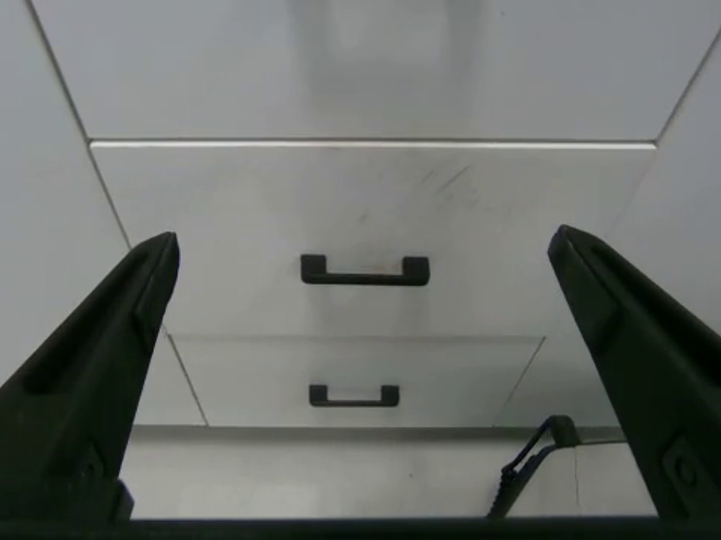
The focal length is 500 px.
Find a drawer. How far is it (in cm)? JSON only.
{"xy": [506, 68], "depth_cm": 29.7}
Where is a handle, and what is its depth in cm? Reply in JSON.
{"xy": [416, 271], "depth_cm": 40.4}
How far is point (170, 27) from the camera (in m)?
0.278
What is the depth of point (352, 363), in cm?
52.8
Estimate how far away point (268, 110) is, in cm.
31.6
